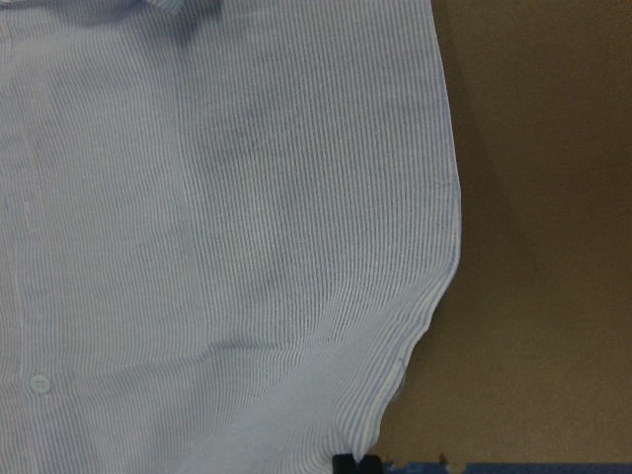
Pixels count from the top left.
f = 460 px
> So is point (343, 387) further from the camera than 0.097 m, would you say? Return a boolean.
True
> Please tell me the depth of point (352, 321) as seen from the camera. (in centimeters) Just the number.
24.5
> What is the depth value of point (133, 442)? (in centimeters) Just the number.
28.7
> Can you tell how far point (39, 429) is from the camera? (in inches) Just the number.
11.7
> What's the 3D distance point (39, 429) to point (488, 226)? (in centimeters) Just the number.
30.8
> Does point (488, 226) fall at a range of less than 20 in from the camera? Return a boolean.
True
